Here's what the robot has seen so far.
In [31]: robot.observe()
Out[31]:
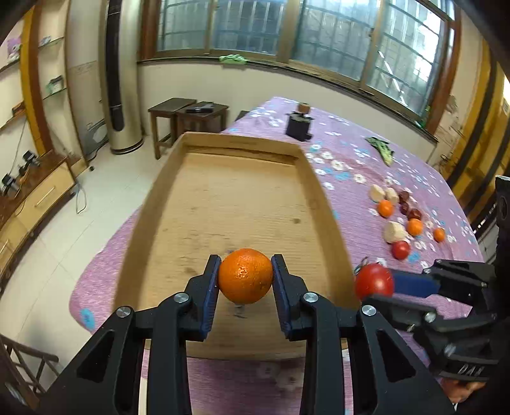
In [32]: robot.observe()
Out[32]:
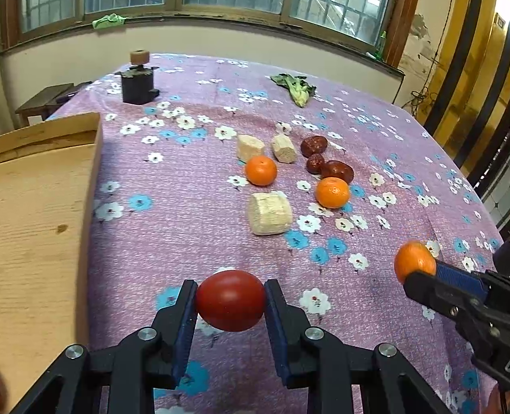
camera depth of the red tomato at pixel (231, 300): 0.100 metres.
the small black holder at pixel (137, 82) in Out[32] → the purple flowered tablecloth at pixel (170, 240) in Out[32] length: 0.294 metres.
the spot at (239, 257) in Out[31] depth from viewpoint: 0.107 metres.
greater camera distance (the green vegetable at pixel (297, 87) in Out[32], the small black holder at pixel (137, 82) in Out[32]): The green vegetable.
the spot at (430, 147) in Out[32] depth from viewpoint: 0.528 metres.
